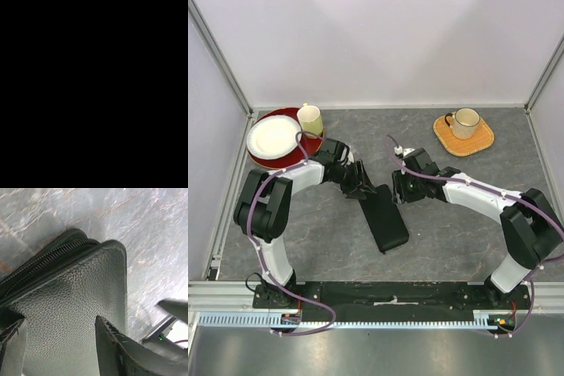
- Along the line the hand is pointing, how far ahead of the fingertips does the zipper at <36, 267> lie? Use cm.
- 2.2 cm
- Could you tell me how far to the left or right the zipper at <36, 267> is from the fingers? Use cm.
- 1.4 cm to the left
